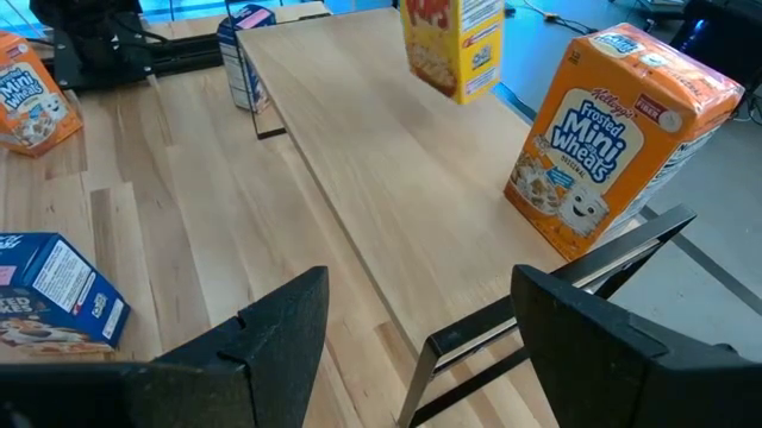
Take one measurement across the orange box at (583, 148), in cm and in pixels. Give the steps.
Real size ~ 12.5 cm
Opposite edges: (523, 212), (677, 51)
Apparent size = sqrt((677 - 523)**2 + (212 - 51)**2) = 223 px
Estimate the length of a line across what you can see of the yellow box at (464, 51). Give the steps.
Real size ~ 7.8 cm
Opposite edges: (407, 51), (500, 51)
Apparent size = 500 - 407 = 93 px
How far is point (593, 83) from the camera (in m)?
0.197
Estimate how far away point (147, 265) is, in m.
0.392
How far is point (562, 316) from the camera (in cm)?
7.9
